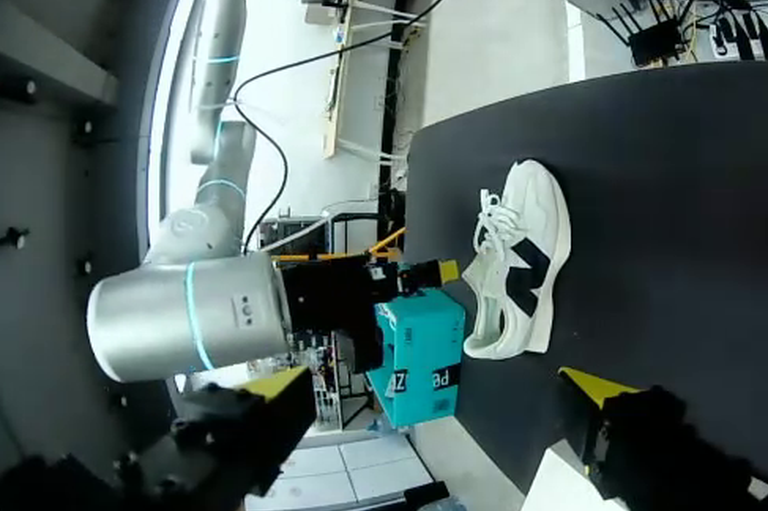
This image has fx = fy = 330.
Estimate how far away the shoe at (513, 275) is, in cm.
45.8
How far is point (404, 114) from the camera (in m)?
3.184
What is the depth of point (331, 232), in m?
2.940
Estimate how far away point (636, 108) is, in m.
0.310
